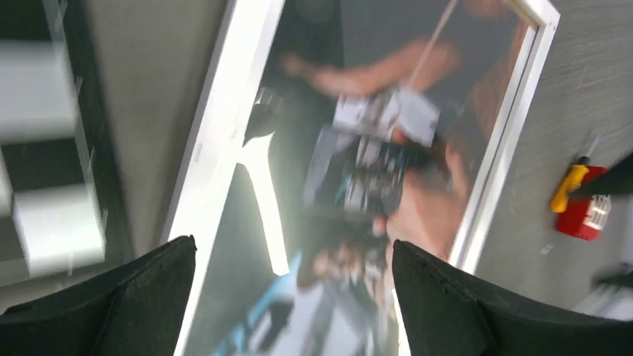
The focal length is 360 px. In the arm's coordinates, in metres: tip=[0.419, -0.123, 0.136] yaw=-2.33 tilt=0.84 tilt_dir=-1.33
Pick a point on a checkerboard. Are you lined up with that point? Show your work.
Checkerboard: pixel (22, 99)
Where the gripper would land if it went straight down: (214, 202)
Gap right in the image ≈ -0.095 m
Gap up in the image ≈ 0.062 m
Image right, in the arm's axes = (cos(yaw), sin(yaw)) = (cos(-2.33), sin(-2.33)) = (-0.688, -0.725)
Image up, in the arm's axes = (-sin(yaw), cos(yaw)) = (0.725, -0.688)
Move = gap right × image right + gap up × image up = -0.095 × (-0.688, -0.725) + 0.062 × (0.725, -0.688) = (0.110, 0.026) m
Goal = tip + move = (0.419, -0.123) + (0.110, 0.026) = (0.529, -0.097) m
Distance to move = √(0.110² + 0.026²) = 0.113 m
Lined up (within 0.02 m)? 0.113 ≥ 0.02, so no
